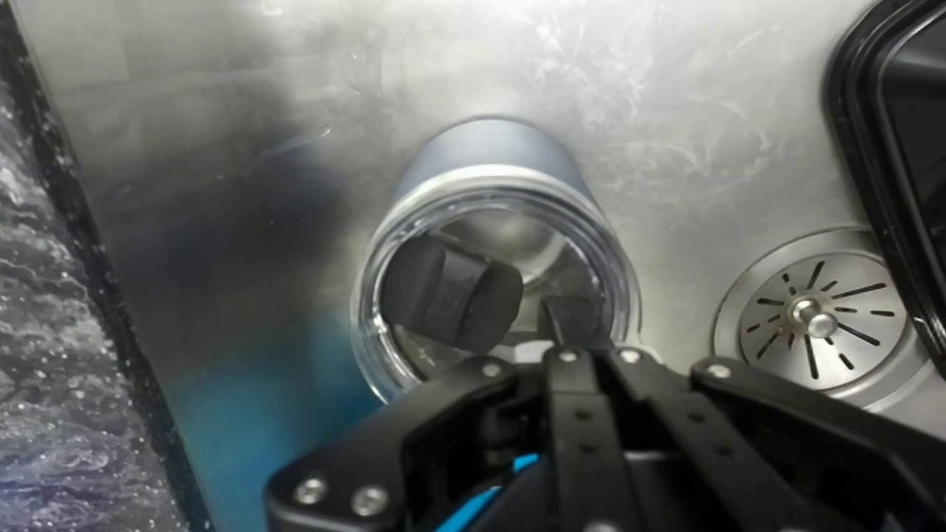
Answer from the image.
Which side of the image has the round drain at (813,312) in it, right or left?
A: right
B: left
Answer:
A
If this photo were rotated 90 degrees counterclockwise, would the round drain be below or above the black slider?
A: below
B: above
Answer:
B
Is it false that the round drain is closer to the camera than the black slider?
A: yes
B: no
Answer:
A
